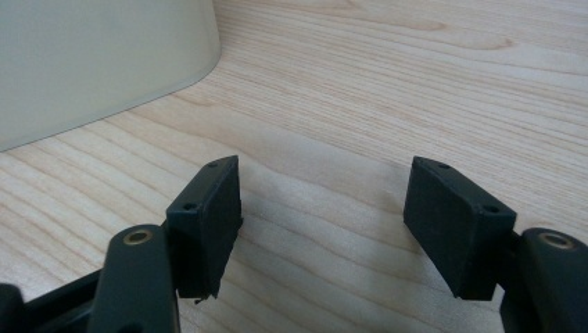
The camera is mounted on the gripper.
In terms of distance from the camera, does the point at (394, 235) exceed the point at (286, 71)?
no

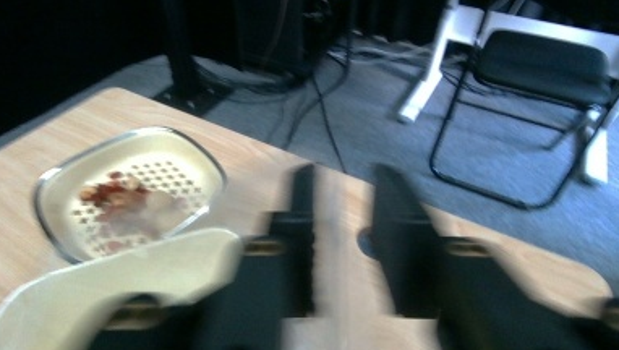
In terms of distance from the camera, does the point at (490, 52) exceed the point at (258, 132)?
no

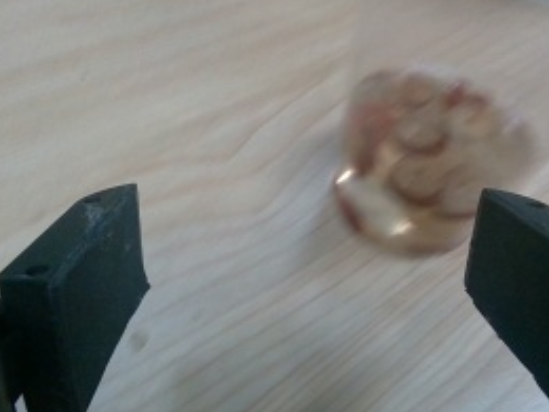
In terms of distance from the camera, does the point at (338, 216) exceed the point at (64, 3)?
no

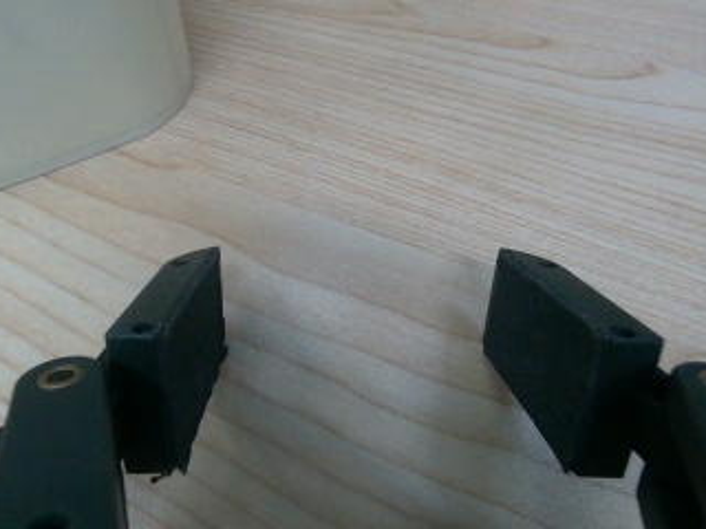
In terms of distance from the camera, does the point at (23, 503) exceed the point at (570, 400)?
no

